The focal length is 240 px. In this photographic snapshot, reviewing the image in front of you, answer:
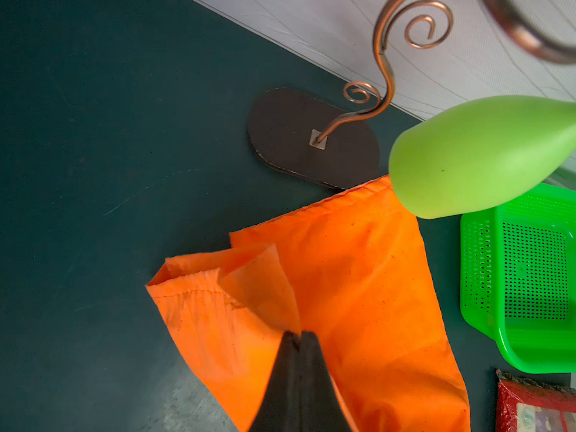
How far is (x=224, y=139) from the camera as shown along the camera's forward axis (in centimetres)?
35.9

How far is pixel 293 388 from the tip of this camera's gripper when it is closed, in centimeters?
3.0

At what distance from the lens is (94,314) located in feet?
1.01

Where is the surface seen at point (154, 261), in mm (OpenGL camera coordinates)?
(-172, -55, -326)

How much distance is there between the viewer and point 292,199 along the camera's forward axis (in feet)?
1.22

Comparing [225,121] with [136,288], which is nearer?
[136,288]

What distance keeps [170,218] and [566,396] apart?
0.74 m

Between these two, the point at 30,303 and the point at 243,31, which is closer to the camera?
the point at 30,303

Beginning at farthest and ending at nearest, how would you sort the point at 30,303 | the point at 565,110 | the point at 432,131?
1. the point at 30,303
2. the point at 432,131
3. the point at 565,110

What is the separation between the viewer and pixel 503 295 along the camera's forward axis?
0.33m

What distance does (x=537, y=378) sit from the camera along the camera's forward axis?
0.45m

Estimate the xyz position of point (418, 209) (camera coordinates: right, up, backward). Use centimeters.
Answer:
(11.8, 0.6, -21.1)

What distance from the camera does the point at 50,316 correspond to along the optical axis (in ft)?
0.98

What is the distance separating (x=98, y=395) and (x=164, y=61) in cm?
41.1

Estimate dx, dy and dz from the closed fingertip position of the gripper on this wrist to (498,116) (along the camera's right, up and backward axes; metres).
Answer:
(0.129, 0.108, -0.049)

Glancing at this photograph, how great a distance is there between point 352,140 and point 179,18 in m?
0.31

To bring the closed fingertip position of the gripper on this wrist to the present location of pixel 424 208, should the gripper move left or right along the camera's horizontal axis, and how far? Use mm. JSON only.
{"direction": "right", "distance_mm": 114}

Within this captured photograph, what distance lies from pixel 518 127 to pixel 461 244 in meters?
0.36

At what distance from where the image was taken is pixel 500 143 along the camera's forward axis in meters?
0.14

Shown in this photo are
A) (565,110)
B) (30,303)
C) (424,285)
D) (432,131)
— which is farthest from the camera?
(424,285)

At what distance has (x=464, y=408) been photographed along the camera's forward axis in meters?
0.33

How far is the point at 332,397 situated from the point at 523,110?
184 millimetres

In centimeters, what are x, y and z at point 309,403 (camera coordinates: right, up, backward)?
(0.6, -4.5, -6.2)

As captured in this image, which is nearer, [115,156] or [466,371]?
[115,156]

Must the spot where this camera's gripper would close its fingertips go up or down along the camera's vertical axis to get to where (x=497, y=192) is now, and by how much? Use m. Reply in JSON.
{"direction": "up", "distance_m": 0.064}

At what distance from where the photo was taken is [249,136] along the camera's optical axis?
35.5cm

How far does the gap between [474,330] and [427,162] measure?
1.343 ft
